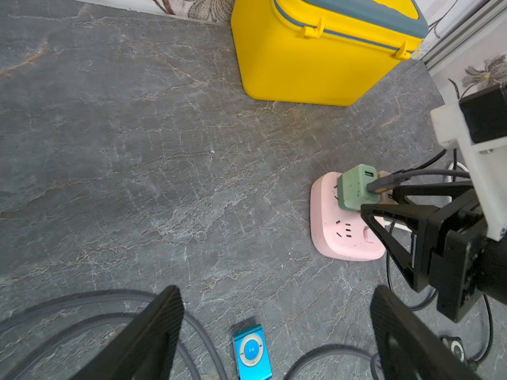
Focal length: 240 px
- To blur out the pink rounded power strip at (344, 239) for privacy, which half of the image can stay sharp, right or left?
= left
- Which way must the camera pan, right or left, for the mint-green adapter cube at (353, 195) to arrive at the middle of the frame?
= right
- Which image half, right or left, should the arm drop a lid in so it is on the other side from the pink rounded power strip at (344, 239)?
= left
